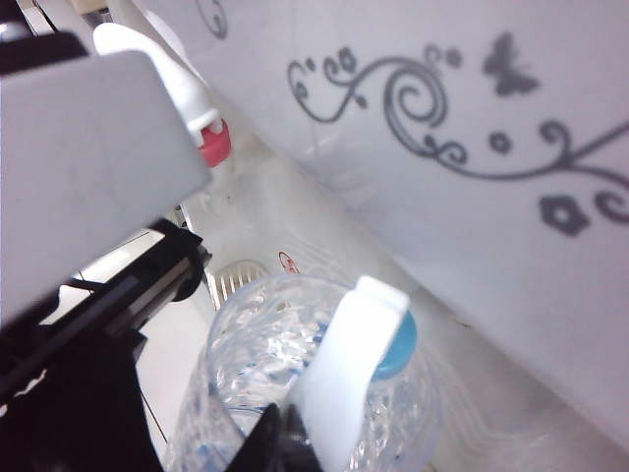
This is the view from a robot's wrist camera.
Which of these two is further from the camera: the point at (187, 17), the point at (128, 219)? the point at (187, 17)
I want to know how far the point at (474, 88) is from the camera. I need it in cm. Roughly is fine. 6 cm
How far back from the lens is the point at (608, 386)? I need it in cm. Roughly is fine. 7 cm
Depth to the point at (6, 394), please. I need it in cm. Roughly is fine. 10 cm
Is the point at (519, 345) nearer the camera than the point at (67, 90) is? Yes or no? no
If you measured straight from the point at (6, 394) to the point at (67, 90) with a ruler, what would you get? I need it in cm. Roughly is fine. 8 cm
